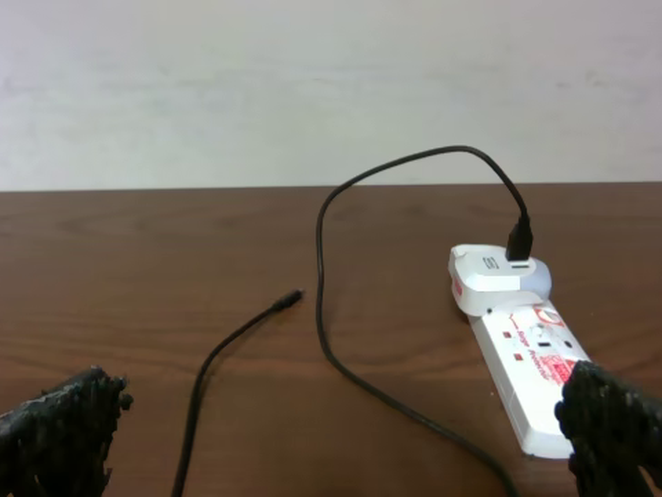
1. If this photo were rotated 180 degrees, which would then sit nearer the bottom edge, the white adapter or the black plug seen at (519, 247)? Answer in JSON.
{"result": "the black plug"}
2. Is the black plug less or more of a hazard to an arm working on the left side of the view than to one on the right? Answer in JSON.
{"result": "less"}
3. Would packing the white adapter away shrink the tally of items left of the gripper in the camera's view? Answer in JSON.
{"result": "no"}
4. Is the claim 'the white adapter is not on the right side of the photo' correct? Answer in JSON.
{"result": "no"}
